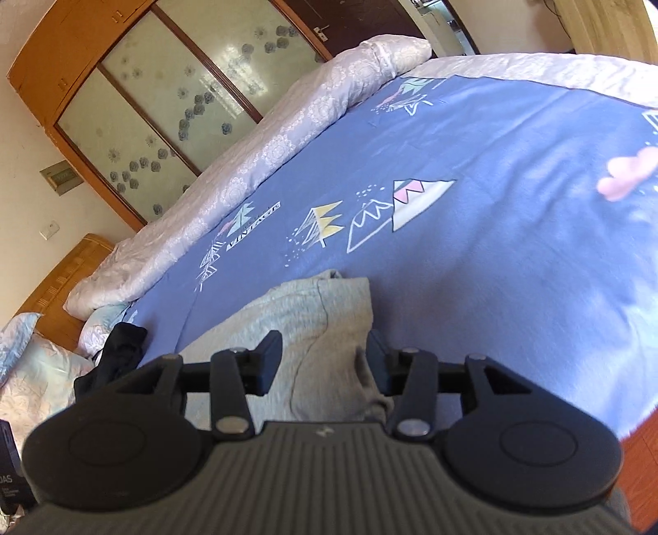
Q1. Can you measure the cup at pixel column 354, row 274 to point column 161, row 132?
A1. not in this picture

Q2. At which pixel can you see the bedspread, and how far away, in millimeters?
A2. column 493, row 246, 203 mm

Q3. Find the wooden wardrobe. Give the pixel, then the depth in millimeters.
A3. column 135, row 90, 1734 mm

